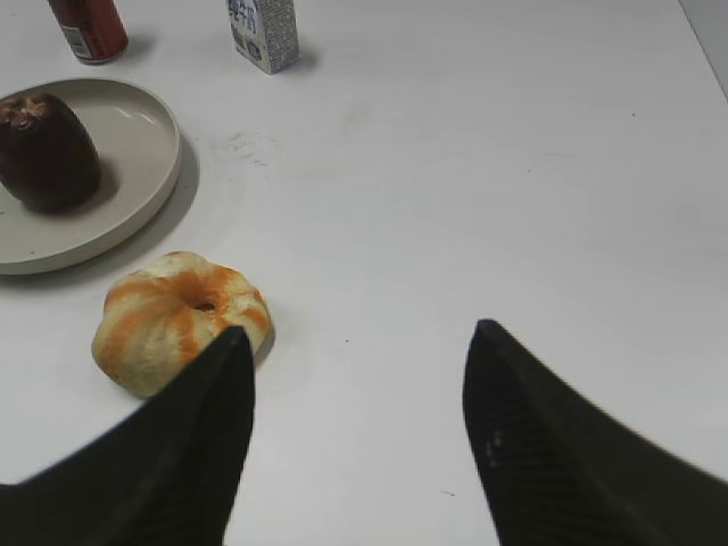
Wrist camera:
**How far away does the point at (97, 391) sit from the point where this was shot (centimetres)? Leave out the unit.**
37.2

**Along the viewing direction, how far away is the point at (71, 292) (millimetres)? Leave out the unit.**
422

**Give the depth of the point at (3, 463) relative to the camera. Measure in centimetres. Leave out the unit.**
35.2

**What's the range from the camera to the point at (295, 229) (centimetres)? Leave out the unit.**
43.4

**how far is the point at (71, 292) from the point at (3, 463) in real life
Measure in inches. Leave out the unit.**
4.9

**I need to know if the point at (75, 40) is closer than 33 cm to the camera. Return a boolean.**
false

